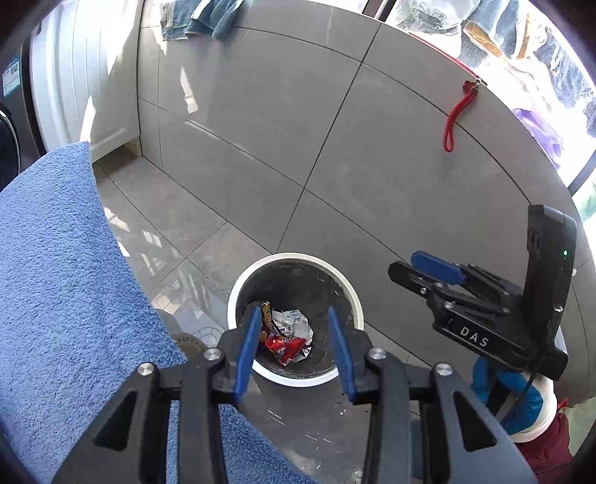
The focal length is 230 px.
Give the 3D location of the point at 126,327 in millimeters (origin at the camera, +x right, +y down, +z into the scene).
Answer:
(-116, 53, 120)

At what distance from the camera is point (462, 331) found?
4.20 inches

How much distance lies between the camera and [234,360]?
0.252 ft

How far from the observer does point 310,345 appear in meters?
0.538

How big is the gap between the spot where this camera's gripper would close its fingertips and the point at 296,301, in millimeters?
416

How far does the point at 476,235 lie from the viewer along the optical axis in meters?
0.330

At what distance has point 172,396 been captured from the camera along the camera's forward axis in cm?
6.3

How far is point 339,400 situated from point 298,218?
0.525 metres

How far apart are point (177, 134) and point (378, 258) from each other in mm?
707

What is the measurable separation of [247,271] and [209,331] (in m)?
0.290

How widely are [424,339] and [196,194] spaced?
0.932m

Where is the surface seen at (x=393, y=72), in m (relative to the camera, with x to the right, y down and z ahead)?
(0.149, -0.270, 0.243)

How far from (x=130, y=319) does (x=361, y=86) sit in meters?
0.417

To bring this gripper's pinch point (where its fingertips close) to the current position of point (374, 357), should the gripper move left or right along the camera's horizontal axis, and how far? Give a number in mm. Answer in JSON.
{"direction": "right", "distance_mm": 30}

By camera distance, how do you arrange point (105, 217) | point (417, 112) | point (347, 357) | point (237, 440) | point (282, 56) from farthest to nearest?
1. point (282, 56)
2. point (417, 112)
3. point (105, 217)
4. point (237, 440)
5. point (347, 357)

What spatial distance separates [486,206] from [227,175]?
630 mm

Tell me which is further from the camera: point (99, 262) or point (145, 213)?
point (145, 213)

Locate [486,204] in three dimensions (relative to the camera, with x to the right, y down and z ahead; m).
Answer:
(0.330, -0.080, 0.285)

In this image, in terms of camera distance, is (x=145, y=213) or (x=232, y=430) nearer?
(x=232, y=430)

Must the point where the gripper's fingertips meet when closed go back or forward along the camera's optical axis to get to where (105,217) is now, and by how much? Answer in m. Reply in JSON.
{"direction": "forward", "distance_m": 0.043}

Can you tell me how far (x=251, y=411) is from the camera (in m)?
0.474

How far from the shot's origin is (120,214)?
25.37 inches

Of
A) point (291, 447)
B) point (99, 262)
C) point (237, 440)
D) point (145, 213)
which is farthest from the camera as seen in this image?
point (145, 213)

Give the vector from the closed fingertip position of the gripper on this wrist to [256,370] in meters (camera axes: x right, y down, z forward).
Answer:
(-0.058, 0.148, 0.182)

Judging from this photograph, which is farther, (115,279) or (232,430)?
(115,279)

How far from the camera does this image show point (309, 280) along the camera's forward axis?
1.586ft

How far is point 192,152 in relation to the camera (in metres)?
0.624
